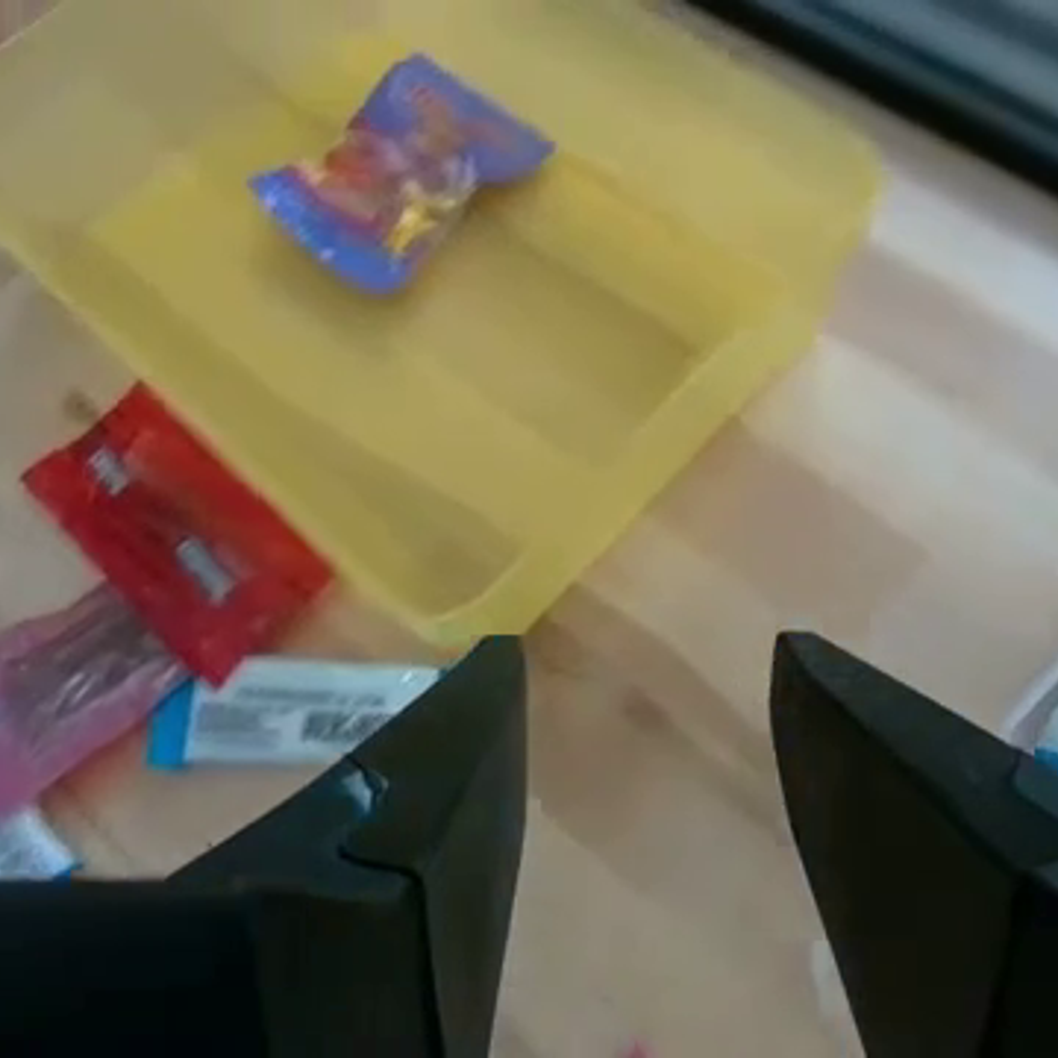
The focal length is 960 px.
Which way should I slide the picture under the crop box to centre the purple packet at (368, 204), right or left?
Options: left | right
right
If a wiper moved leftward across the whole photo, which would it pass later, the red packet at (192, 545) or the purple packet at (368, 204)?
Options: the purple packet | the red packet
the red packet
